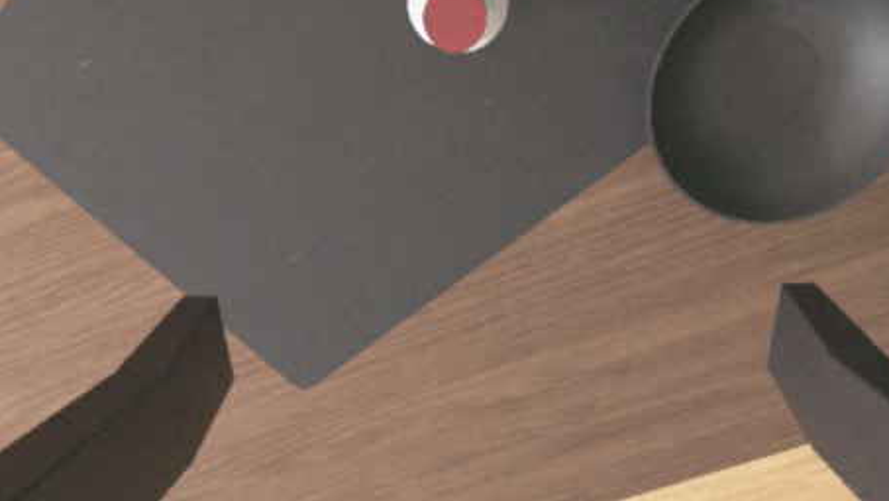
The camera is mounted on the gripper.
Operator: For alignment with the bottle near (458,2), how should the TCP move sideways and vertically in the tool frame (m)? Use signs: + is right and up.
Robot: [-0.016, +0.009]
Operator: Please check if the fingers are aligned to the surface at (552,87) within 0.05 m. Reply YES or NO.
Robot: NO
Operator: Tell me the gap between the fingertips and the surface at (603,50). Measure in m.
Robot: 0.426
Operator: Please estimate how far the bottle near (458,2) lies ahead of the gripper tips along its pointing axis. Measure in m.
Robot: 0.255
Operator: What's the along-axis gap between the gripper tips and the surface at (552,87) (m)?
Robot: 0.416
